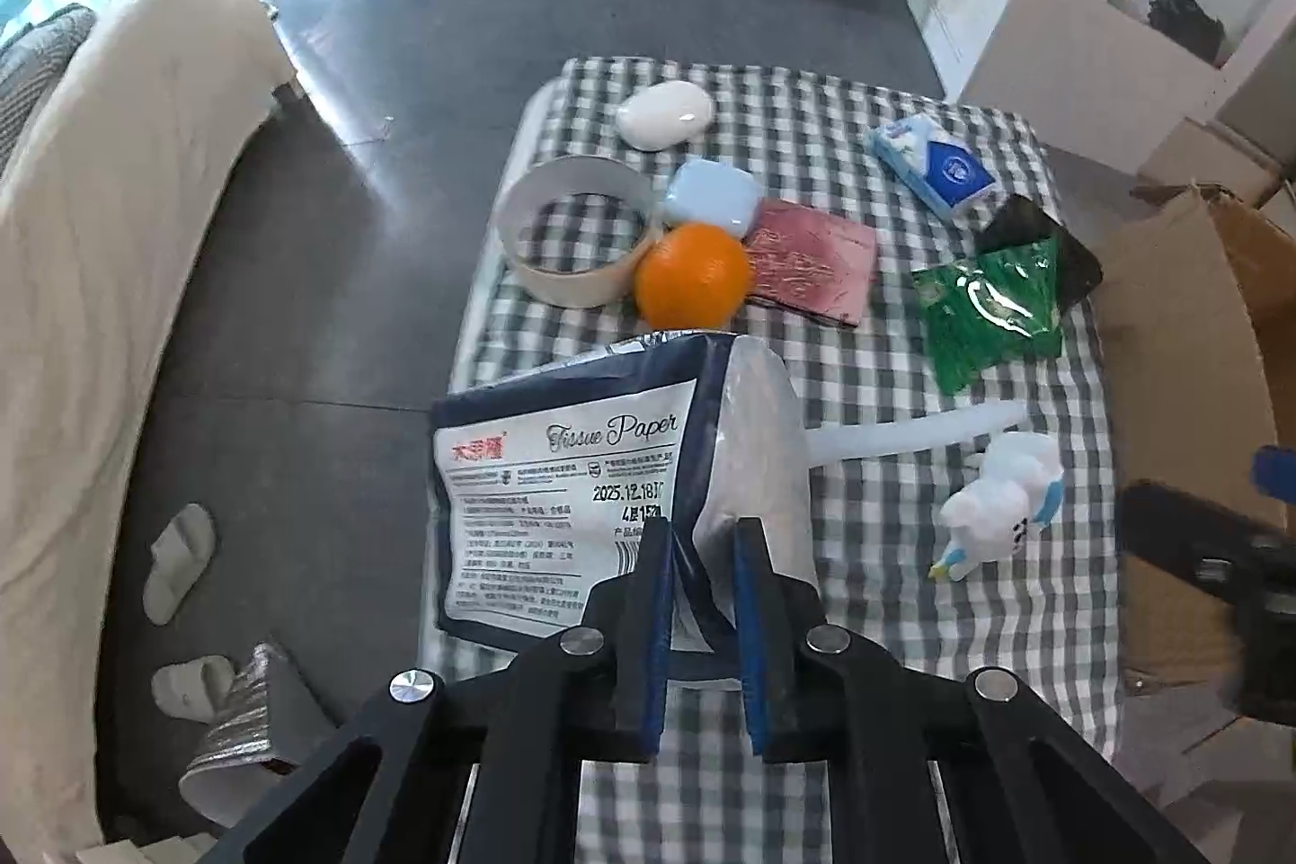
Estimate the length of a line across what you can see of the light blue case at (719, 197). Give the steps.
Actual size ≈ 5.2 cm
Edges: (667, 186), (759, 207)
Apparent size = sqrt((759 - 667)^2 + (207 - 186)^2) = 94 px
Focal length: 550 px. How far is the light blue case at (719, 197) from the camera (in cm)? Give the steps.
Depth = focal length * actual size / apparent size = 550 * 5.2 / 94 = 30.4 cm
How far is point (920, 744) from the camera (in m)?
0.053
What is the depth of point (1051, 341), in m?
0.256
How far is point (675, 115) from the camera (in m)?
0.309
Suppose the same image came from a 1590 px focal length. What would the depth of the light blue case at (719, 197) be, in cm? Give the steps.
Depth = focal length * actual size / apparent size = 1590 * 5.2 / 94 = 88.0 cm
